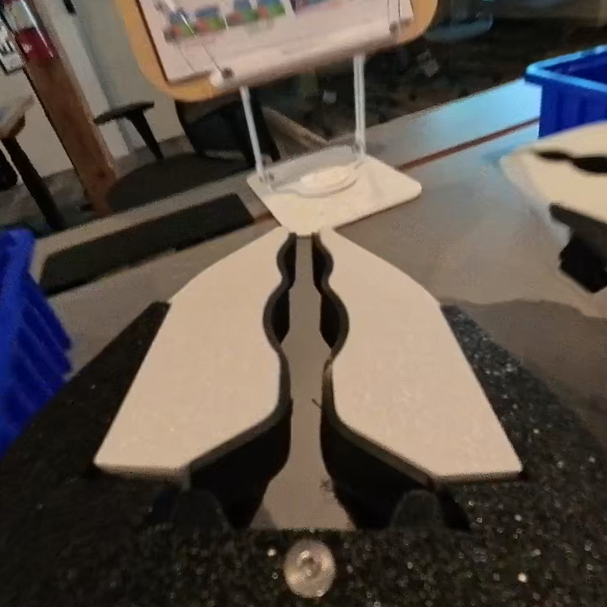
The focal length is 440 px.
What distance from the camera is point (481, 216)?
17.01 inches

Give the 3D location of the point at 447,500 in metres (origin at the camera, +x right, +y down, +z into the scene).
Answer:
(0.020, 0.027, 0.064)

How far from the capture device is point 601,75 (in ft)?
1.498

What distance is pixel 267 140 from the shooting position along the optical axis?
154.2 centimetres

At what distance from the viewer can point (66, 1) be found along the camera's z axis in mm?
2833

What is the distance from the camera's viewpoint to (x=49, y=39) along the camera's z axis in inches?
76.66

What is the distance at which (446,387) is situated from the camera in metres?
0.078

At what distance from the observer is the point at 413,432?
2.81 inches

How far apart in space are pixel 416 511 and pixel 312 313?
1.009 ft

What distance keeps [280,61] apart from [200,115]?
88.8cm

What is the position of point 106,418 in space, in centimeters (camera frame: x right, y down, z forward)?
(-3.2, 1.8, 7.3)

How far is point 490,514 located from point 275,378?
0.038m

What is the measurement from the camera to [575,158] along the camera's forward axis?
0.225 metres

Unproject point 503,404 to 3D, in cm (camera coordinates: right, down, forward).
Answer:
(3.4, 1.7, 7.6)

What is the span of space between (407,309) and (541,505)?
0.043 meters

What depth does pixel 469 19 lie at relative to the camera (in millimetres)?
3084
